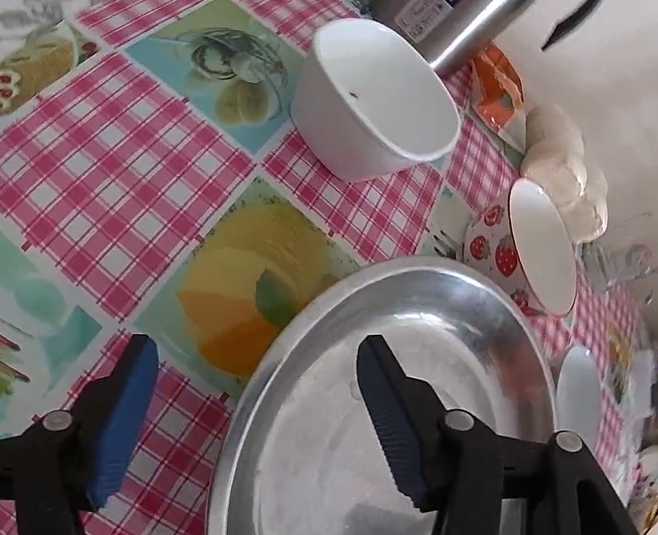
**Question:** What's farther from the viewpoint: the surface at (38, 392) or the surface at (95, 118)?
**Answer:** It's the surface at (95, 118).

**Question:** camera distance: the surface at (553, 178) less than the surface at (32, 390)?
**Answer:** no

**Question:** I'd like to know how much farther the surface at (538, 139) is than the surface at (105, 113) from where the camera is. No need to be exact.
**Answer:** 218 mm, approximately.

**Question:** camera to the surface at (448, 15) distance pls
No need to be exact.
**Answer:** The surface at (448, 15) sits about 325 mm away.

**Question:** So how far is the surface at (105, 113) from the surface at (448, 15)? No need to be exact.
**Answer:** About 324 mm.

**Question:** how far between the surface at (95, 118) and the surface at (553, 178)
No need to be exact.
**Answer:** Just about 441 mm.

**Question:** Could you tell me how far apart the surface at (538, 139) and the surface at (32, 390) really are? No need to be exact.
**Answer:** Best guess: 508 mm.

